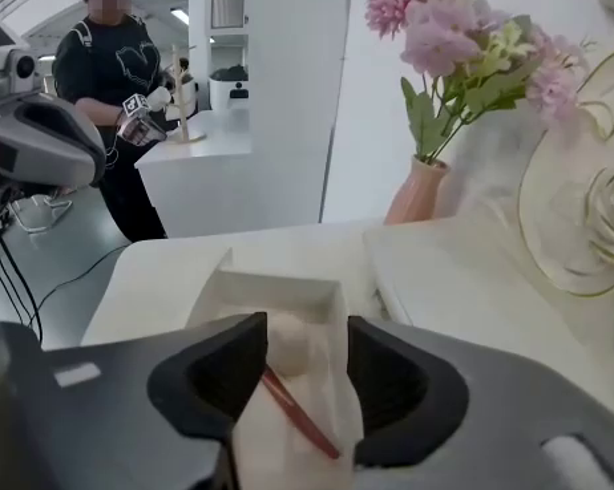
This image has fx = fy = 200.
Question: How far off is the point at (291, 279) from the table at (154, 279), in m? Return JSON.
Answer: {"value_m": 0.177}

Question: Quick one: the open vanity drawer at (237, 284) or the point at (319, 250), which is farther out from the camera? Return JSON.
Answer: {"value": "point at (319, 250)"}

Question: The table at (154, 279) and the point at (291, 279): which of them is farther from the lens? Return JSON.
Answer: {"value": "table at (154, 279)"}

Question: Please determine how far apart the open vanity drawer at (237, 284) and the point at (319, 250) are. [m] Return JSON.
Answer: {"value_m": 0.131}

